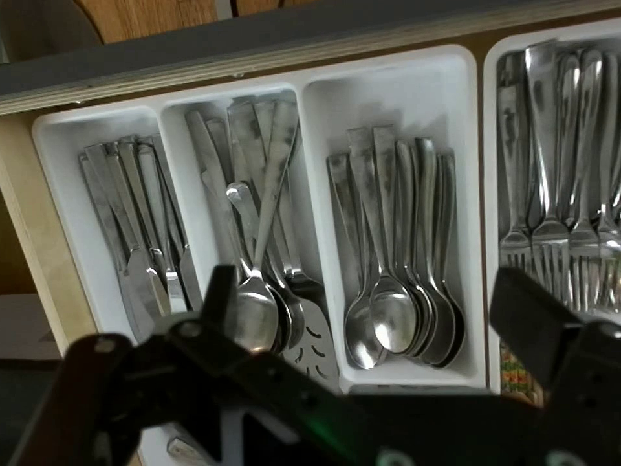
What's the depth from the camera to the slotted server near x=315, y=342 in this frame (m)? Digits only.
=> 0.451
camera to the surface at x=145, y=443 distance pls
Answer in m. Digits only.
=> 0.536
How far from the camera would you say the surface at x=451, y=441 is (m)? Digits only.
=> 0.086
